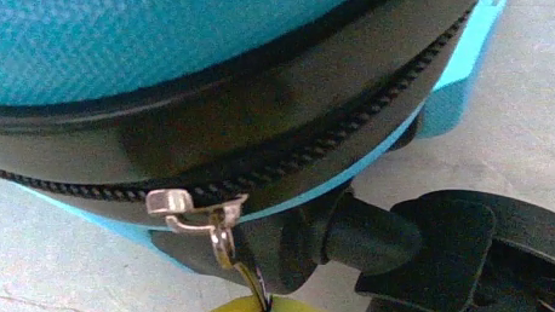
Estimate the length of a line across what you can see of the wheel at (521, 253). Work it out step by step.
True size ≈ 2.0 cm
Edges: (503, 277), (553, 213)
Size in pixels = √((553 − 503)² + (277 − 213)²) = 81 px
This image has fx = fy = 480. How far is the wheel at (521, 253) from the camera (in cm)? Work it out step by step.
Depth = focal length × true size / size in pixels = 480 × 2.0 / 81 = 11.9 cm
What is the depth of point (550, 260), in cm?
11.1
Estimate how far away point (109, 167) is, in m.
0.067
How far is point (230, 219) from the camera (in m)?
0.078
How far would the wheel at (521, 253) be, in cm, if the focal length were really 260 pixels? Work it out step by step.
Depth = focal length × true size / size in pixels = 260 × 2.0 / 81 = 6.4 cm
